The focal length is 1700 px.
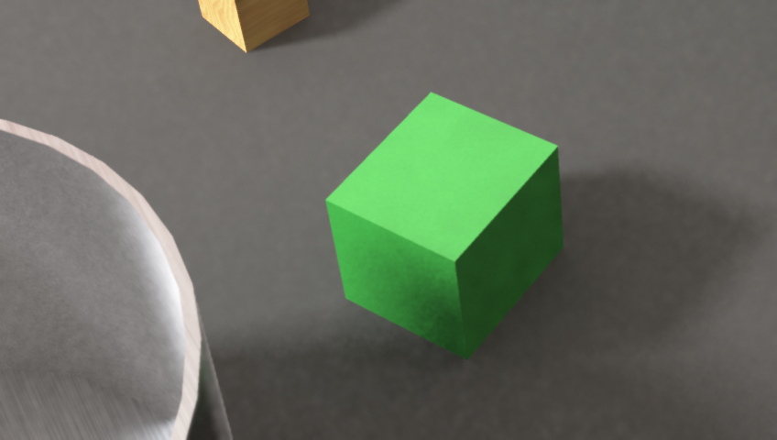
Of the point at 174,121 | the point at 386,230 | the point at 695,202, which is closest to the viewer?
the point at 386,230

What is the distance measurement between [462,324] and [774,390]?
8.1cm

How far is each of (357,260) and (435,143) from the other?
0.037 meters

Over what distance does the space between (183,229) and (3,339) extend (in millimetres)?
67

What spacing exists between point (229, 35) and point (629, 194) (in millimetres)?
145

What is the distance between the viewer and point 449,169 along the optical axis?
43.9cm

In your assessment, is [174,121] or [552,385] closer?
[552,385]

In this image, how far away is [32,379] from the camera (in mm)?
453

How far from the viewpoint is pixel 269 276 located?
0.474 m

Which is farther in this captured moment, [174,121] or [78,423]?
[174,121]

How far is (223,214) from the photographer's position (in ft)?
1.615

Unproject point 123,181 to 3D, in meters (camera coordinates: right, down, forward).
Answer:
(-0.058, -0.008, 0.370)

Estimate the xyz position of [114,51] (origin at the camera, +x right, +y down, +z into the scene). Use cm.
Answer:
(-8.8, -5.4, 54.8)

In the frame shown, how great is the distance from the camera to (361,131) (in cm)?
50.9

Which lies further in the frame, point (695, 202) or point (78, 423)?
point (695, 202)

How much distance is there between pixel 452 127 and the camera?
0.449 metres

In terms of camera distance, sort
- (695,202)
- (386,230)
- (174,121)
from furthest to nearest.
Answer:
(174,121)
(695,202)
(386,230)

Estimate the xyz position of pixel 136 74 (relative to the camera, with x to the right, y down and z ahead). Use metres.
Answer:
(-0.080, -0.046, 0.539)

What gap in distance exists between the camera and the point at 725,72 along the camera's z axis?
1.669ft

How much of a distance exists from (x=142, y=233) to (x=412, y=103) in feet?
0.536

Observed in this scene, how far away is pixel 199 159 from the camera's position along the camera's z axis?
50.9cm

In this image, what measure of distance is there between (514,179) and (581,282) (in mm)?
42

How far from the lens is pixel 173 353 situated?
402mm
